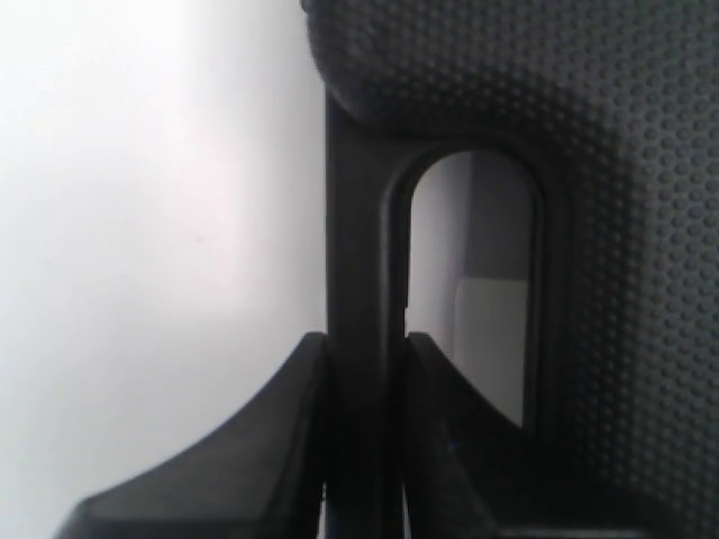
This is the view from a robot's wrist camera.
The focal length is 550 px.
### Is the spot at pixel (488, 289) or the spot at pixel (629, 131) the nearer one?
spot at pixel (629, 131)

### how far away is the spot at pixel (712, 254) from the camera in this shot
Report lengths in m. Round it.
0.07

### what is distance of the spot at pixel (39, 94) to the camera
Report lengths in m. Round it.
0.16

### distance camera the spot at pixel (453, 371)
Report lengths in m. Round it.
0.10

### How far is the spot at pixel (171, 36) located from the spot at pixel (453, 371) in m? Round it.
0.12

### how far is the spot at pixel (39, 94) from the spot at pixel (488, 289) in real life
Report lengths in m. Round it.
0.14

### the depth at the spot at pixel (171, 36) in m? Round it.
0.15

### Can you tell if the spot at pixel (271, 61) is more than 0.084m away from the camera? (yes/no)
yes

